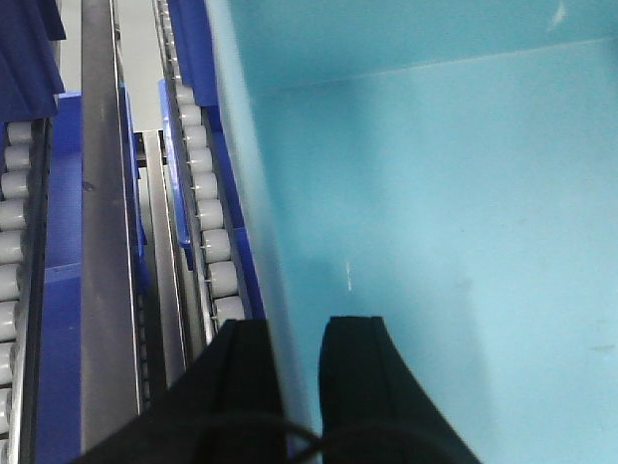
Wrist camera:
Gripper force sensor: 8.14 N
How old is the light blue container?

I can't tell its age from a photo.

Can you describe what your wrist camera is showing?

A light blue plastic container with scuffed inner walls fills the right side of the view, and two dark gripper fingers reach in from the bottom edge. On the left are metal rails with rows of small whitish rollers, with darker blue surfaces beside and behind them.

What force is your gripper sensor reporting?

8.14 N

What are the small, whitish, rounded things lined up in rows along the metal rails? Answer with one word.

Rollers

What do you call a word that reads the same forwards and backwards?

A word that reads the same in both directions is called a palindrome.

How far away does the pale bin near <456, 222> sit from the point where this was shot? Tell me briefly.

About 20.3 cm.

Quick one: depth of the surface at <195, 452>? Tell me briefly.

Its depth is about 6.7 cm.

